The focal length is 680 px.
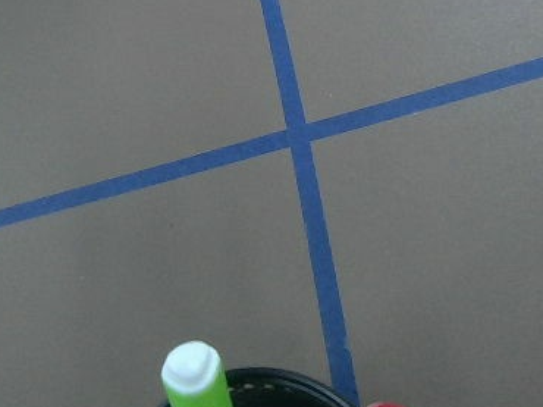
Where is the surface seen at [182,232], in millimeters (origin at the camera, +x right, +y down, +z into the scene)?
(-43, 14, 333)

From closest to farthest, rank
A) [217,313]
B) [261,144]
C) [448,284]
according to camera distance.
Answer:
1. [448,284]
2. [217,313]
3. [261,144]

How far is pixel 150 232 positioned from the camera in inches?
13.34

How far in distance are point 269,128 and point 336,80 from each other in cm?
4.2

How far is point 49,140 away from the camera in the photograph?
0.38 metres

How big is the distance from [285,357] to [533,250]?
11.5 cm

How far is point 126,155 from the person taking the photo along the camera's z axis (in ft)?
1.18

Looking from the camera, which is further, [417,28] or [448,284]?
[417,28]

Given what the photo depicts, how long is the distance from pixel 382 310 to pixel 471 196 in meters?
0.06

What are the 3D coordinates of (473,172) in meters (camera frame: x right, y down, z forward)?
(0.091, -0.014, 0.301)

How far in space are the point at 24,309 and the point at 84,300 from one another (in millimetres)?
33

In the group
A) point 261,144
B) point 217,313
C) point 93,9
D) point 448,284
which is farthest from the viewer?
point 93,9

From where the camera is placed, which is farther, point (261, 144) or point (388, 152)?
point (261, 144)

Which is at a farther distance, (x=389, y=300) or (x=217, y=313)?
(x=217, y=313)

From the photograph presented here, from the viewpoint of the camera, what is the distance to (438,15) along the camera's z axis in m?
0.33

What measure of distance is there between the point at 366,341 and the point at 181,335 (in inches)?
3.35

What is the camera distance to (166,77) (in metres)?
0.37

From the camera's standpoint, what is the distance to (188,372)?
0.18 m

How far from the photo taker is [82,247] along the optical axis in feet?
1.14

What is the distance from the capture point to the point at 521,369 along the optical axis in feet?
0.88

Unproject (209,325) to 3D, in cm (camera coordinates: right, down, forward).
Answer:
(-2.8, 5.5, 31.3)

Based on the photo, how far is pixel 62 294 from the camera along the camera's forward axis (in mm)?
341

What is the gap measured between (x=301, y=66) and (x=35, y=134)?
0.15 metres
